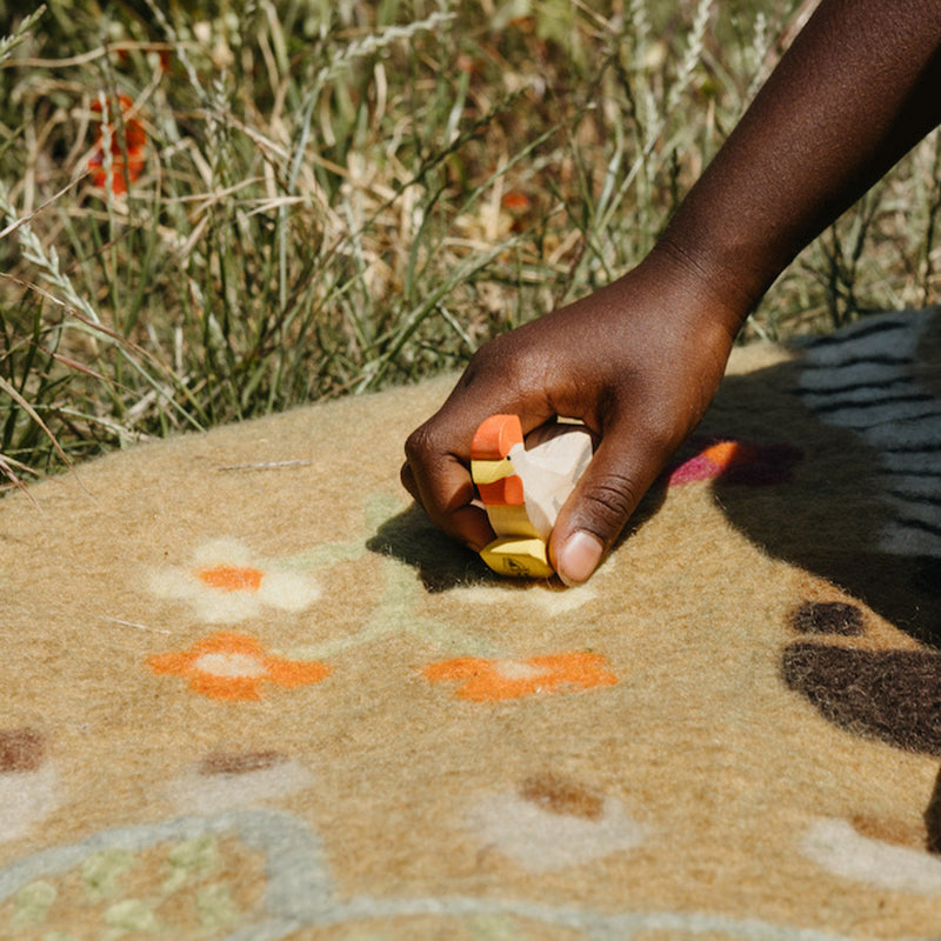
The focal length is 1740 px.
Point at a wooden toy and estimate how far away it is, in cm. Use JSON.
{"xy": [525, 487], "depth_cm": 58.2}
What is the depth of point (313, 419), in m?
0.742
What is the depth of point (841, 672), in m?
0.534
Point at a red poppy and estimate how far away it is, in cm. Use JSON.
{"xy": [119, 149], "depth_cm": 93.8}
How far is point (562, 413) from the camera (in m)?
0.614
